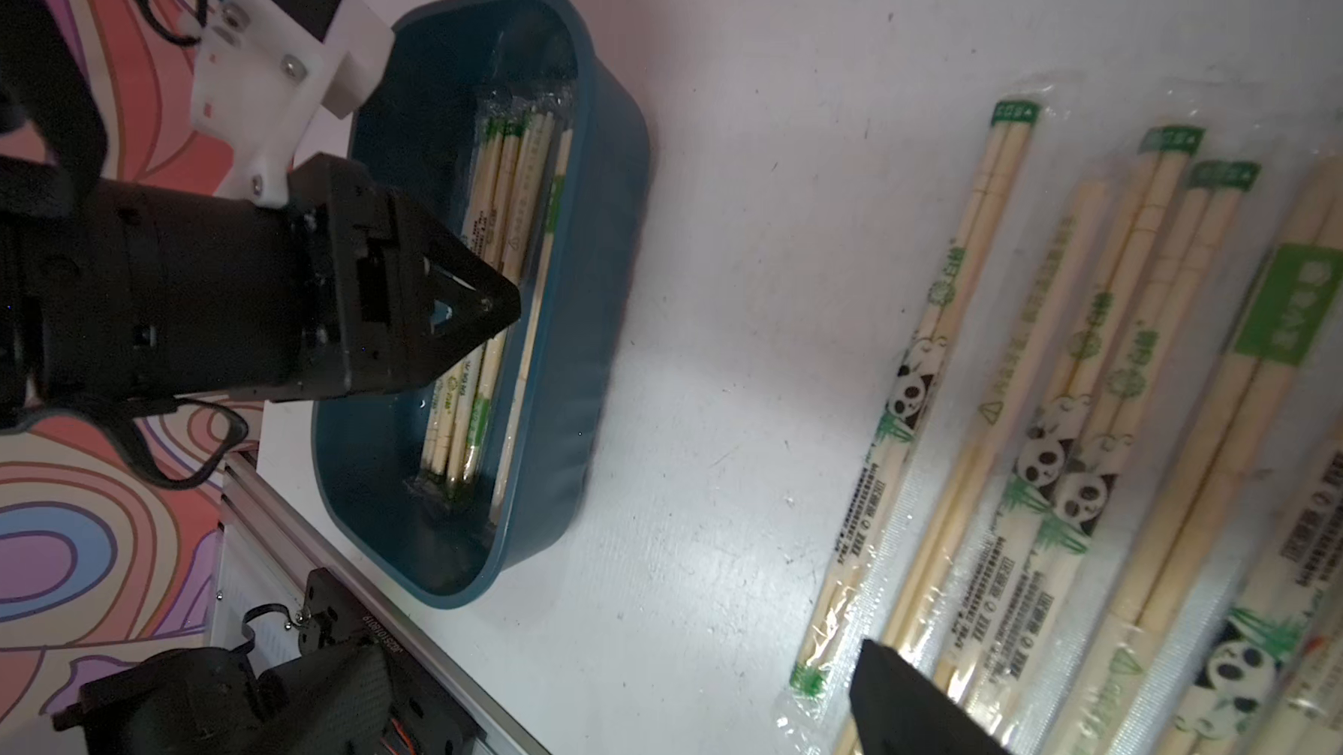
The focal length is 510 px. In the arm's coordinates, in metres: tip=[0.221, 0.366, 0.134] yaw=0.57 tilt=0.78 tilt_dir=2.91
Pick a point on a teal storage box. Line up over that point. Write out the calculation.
Teal storage box: at (507, 34)
Going straight down, the gripper lands at: (810, 549)
Error right in the image ≈ -0.119 m
Error up in the image ≈ 0.211 m
Image right, in the arm's axes = (cos(yaw), sin(yaw)) = (cos(0.57), sin(0.57)) = (0.842, 0.540)
Image up, in the arm's axes = (-sin(yaw), cos(yaw)) = (-0.540, 0.842)
Move = error right × image right + error up × image up = -0.119 × (0.842, 0.540) + 0.211 × (-0.540, 0.842) = (-0.214, 0.113) m
Goal = tip + move = (0.221, 0.366) + (-0.214, 0.113) = (0.007, 0.479) m
Length of the move = √((-0.214)² + 0.113²) = 0.242 m
Lined up to begin with (within 0.02 m)? 0.242 ≥ 0.02, so no
